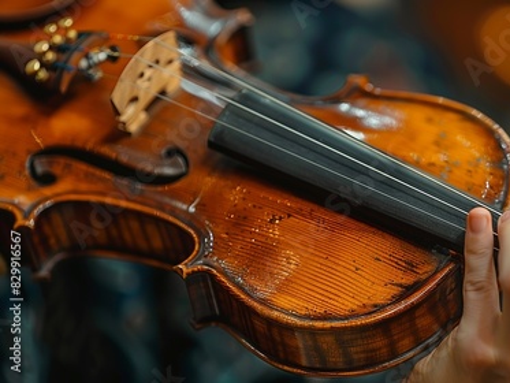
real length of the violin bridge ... 39 mm.
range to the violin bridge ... 393 mm.
